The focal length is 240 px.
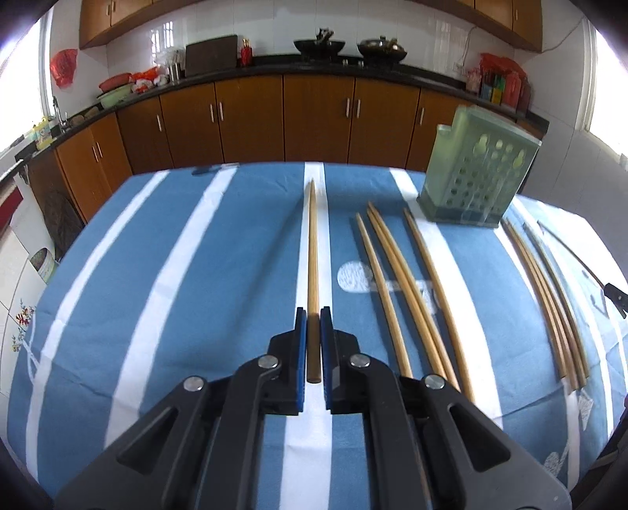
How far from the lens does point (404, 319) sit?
0.174 meters

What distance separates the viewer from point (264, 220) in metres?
0.251

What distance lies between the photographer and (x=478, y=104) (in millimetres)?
994

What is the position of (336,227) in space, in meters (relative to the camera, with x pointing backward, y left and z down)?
(-0.246, -0.023, -0.029)

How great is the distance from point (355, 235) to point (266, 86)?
119.9 cm

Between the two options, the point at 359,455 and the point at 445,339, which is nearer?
the point at 359,455

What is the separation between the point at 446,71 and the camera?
4.127ft

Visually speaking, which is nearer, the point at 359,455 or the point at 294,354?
the point at 294,354

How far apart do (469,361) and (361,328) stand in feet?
0.306

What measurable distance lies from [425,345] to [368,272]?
0.080m

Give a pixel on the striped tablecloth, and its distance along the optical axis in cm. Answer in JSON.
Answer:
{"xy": [196, 275], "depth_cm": 19.6}

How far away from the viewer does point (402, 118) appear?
1139 millimetres

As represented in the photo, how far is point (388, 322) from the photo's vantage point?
0.170 meters

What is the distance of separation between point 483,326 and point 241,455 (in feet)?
0.685

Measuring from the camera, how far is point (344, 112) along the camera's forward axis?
1.134m

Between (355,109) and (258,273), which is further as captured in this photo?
(355,109)

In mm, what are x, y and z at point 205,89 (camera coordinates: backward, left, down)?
(-985, 590, -910)

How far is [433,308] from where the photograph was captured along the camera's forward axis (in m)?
0.181
